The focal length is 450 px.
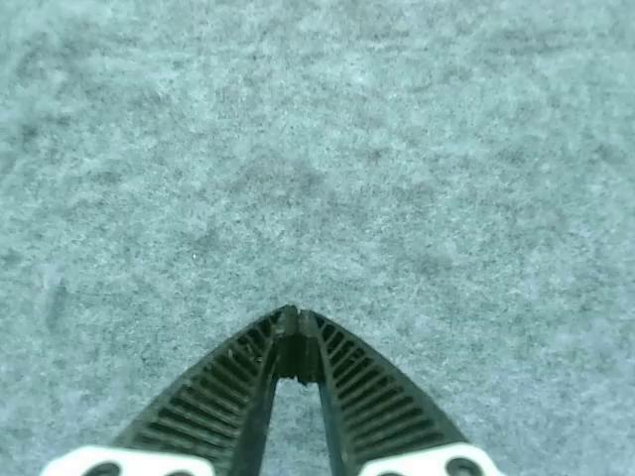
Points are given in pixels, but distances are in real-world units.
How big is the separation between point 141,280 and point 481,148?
0.125 m

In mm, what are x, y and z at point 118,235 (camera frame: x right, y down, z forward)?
(-73, -1, 154)

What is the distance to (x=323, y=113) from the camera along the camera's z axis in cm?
16.0

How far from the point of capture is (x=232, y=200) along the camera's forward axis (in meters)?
0.155

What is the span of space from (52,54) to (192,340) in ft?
0.397

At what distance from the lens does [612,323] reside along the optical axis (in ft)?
0.475

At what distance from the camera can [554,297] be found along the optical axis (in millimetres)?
147

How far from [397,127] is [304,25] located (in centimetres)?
5.3

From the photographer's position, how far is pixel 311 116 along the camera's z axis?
160mm

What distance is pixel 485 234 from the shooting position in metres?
0.151

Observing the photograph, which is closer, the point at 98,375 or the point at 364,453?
the point at 364,453

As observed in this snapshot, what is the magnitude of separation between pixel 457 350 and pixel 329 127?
0.286 ft

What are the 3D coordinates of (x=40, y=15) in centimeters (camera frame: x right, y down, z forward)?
(-11.2, -8.6, 17.1)

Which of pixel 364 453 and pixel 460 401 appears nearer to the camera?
pixel 364 453

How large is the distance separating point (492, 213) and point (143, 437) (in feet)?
0.399

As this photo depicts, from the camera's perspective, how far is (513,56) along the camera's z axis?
162 millimetres

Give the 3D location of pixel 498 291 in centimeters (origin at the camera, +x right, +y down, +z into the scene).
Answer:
(5.5, 1.7, 14.7)

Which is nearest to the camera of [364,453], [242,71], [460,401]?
[364,453]

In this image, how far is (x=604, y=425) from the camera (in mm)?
139

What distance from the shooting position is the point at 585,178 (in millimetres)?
153

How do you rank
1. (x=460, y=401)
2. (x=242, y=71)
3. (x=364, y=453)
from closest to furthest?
(x=364, y=453)
(x=460, y=401)
(x=242, y=71)

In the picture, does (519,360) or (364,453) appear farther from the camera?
(519,360)

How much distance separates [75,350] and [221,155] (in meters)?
0.081
